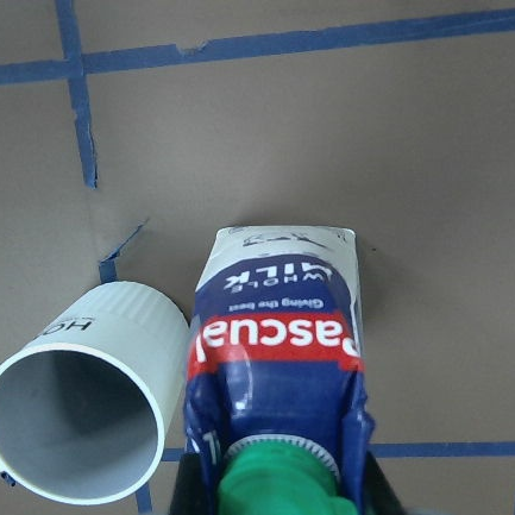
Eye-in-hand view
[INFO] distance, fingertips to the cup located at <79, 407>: 18.5 centimeters
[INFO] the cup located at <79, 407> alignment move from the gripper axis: 10.1 centimeters to the left, 2.9 centimeters down
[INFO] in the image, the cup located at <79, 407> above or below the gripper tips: above
